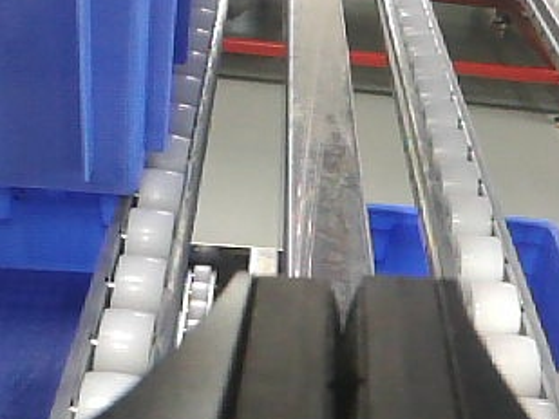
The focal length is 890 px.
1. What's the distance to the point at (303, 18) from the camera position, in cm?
67.6 cm
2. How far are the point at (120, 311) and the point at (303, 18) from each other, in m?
0.341 m
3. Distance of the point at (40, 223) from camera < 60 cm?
no
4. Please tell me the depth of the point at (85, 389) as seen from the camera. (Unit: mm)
381 mm
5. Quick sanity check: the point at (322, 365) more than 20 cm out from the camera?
no
